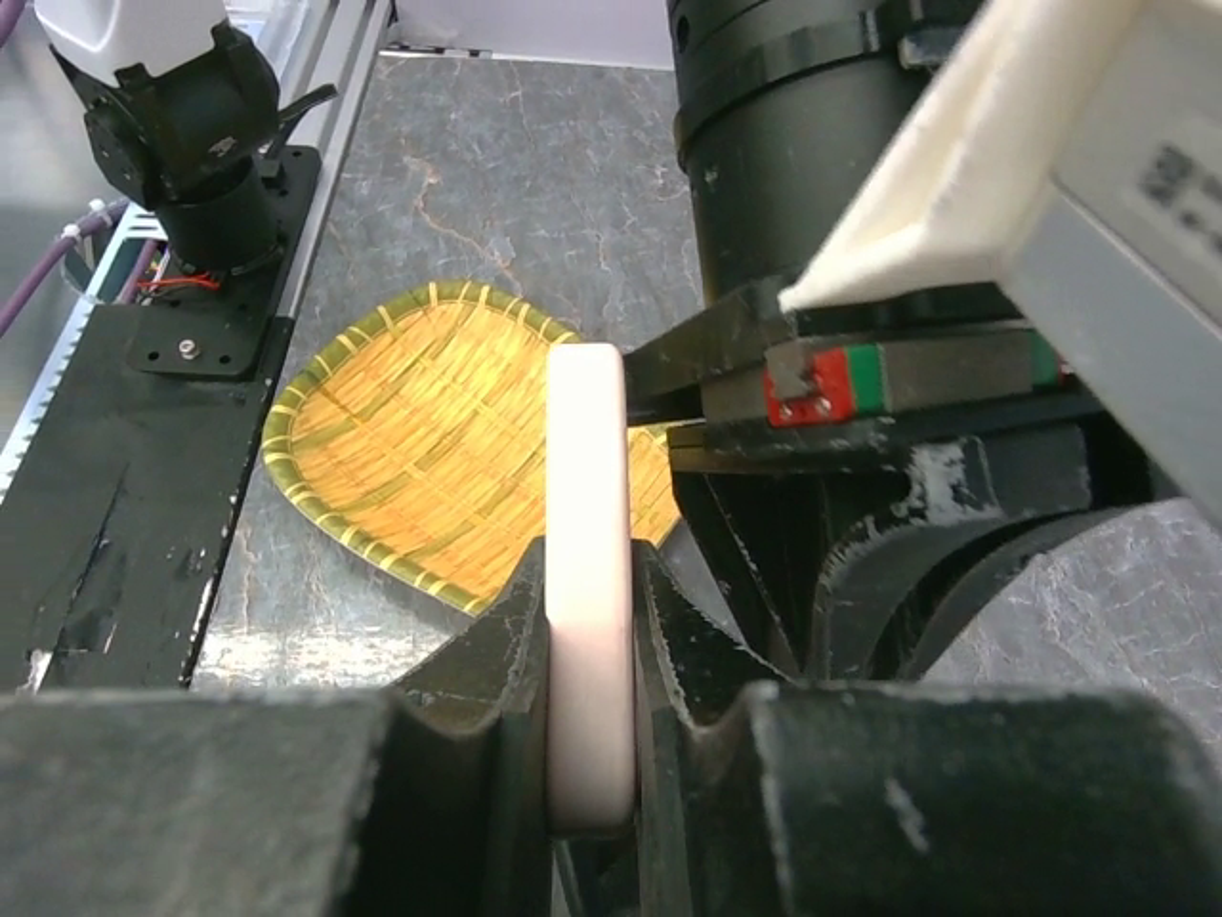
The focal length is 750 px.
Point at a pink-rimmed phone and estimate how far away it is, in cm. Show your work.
Location: (585, 449)
Endpoints: (590, 342), (590, 830)
Size in pixels = 830 - 342 = 488 px
True size ≈ 6.9 cm
Distance from the camera = focal length · true size / size in pixels = 750 · 6.9 / 488 = 10.6 cm
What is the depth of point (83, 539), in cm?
37.0
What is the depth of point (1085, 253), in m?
0.05
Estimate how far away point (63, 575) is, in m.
0.36
